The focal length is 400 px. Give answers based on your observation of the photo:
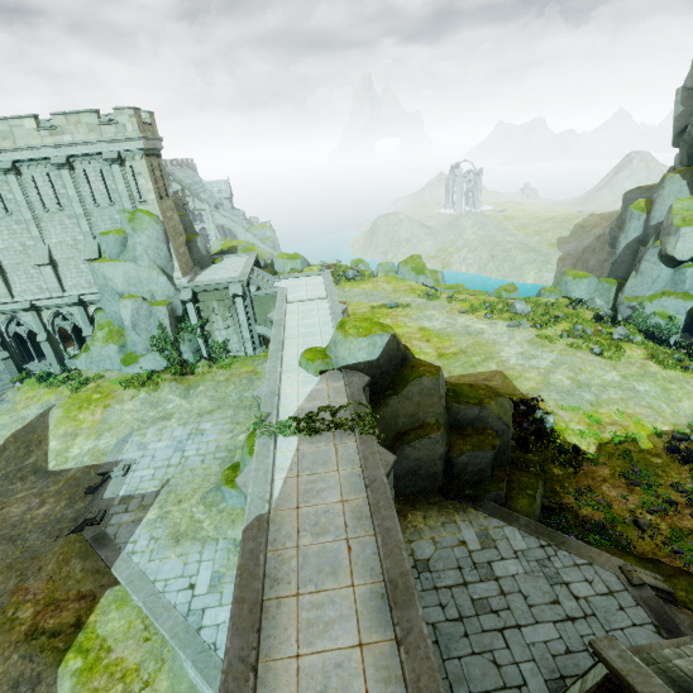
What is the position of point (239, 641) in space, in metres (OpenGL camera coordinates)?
(-2.21, -6.14, -8.26)

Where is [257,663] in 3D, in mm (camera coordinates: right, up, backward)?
(-1774, -6332, -7927)

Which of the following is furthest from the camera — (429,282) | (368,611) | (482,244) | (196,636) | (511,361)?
(482,244)

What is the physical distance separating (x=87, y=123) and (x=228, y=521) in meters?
24.6

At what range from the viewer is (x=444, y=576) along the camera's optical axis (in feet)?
47.0

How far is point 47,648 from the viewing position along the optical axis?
1423 cm

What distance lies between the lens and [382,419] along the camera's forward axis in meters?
17.8

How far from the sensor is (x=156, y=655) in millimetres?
13470

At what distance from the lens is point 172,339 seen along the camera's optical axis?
2872 cm

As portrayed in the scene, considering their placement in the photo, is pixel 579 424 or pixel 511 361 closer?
pixel 579 424

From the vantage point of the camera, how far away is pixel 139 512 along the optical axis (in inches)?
721

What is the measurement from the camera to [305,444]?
14.2m

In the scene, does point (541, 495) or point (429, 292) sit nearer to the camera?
point (541, 495)

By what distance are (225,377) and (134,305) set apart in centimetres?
755

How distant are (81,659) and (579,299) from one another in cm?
3849

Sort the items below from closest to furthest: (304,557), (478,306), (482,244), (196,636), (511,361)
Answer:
(304,557) < (196,636) < (511,361) < (478,306) < (482,244)

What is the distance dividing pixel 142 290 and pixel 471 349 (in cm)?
2330

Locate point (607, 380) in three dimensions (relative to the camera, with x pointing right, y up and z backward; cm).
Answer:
(1630, -212, -2507)

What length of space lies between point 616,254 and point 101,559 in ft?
148

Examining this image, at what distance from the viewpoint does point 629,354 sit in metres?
27.1

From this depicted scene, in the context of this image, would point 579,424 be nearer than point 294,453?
No

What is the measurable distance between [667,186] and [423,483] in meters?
33.4

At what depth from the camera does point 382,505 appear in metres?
11.2
